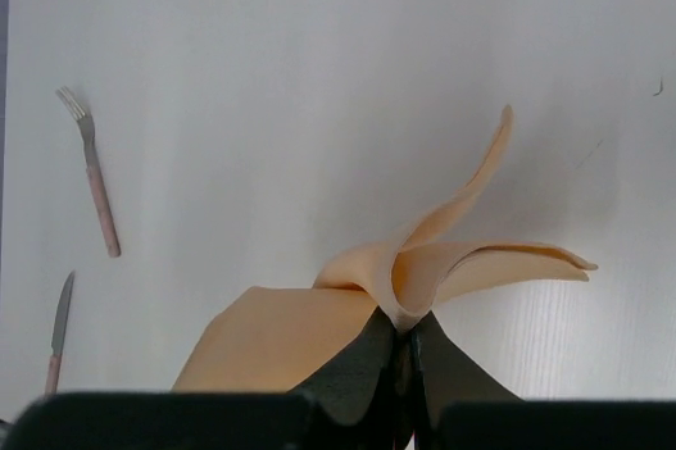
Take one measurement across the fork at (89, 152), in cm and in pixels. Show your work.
Actual span: about 21.5 cm
Edges: (69, 89), (120, 247)
Span in the image = sqrt((120 - 69)^2 + (247 - 89)^2) = 166 px
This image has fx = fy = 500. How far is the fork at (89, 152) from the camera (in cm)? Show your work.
Distance = focal length * actual span / span in the image = 500 * 21.5 / 166 = 64.8 cm
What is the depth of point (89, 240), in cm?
63.3
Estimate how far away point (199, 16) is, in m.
0.551
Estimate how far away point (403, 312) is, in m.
0.122
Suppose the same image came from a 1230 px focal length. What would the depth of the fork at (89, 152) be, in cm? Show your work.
Distance = focal length * actual span / span in the image = 1230 * 21.5 / 166 = 159.3 cm
